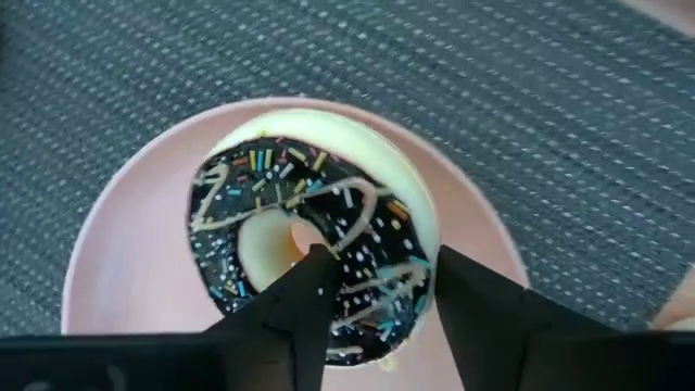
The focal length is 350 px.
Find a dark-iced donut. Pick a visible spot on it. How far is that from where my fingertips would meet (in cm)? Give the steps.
Where the fingertips would meet: at (382, 258), depth ≈ 10.9 cm
Dark-iced donut: at (280, 177), depth ≈ 9.3 cm
Forward = object depth − fingertip depth = 9.3 − 10.9 = -1.6 cm
Right of the fingertips ≈ -2.8 cm
Down from the fingertips ≈ -2.4 cm
Straight-line distance = √(forward² + right² + down²) = √((-1.6)² + (-2.8)² + (-2.4)²) = 4.0 cm
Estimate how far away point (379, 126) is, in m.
0.135
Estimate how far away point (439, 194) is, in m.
0.133
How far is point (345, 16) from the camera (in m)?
0.162
